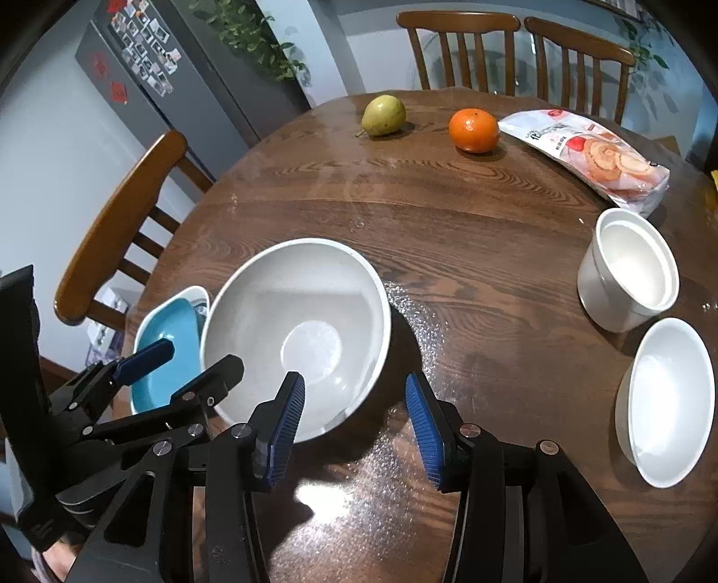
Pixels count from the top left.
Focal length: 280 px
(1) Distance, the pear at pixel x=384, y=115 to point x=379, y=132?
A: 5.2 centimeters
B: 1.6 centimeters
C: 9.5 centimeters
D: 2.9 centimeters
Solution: D
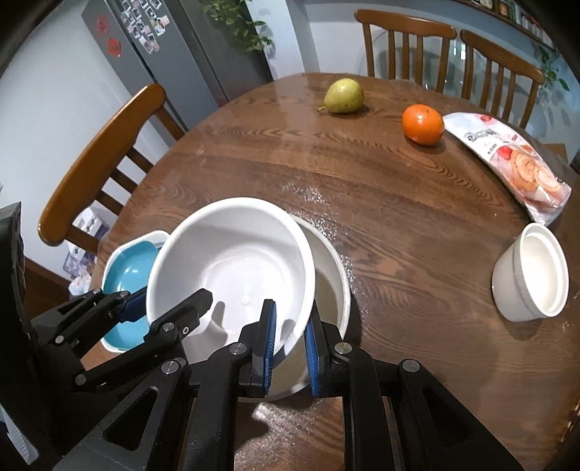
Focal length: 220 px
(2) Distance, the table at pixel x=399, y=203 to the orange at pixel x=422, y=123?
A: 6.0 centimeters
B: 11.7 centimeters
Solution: B
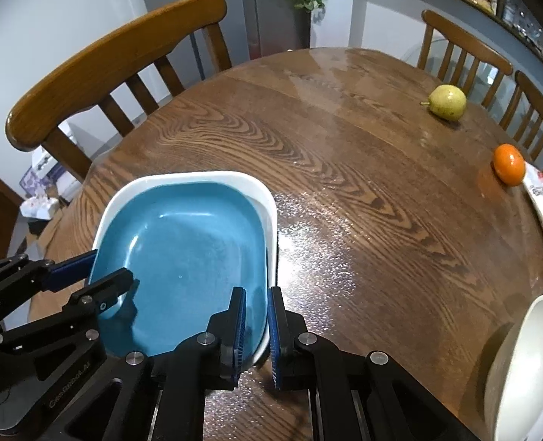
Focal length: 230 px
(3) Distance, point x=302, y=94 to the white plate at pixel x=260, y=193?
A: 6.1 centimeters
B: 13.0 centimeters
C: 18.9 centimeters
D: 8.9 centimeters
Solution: C
